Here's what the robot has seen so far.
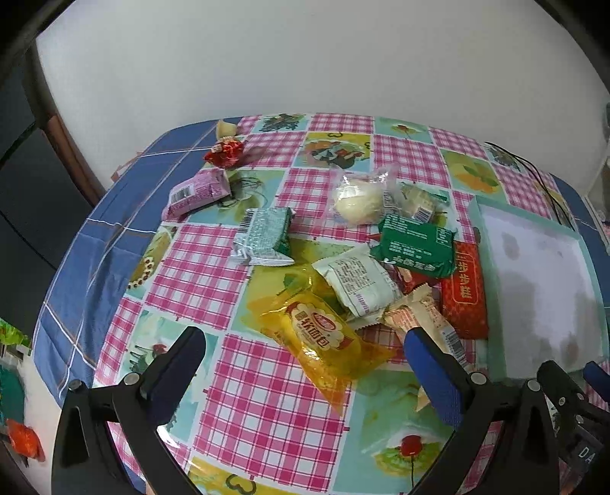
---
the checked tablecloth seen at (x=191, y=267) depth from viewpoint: 0.26 m
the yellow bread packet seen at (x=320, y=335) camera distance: 0.16 m
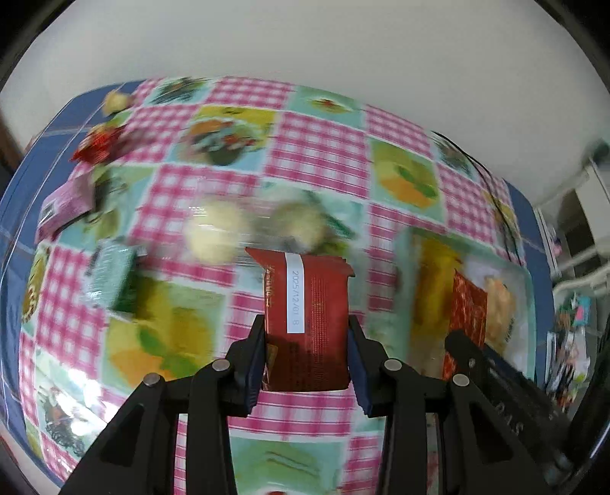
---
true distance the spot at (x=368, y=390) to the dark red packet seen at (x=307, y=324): 0.04 m
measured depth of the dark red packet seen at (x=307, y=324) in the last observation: 0.11 m
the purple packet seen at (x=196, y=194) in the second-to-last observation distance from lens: 0.29 m
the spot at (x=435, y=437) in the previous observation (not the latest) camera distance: 0.13 m
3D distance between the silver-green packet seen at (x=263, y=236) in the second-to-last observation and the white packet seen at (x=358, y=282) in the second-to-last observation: 0.10 m
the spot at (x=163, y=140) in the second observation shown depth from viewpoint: 0.23 m
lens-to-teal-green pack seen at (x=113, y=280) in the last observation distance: 0.15 m
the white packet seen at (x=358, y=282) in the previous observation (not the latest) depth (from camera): 0.21 m
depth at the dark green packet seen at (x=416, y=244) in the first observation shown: 0.19 m
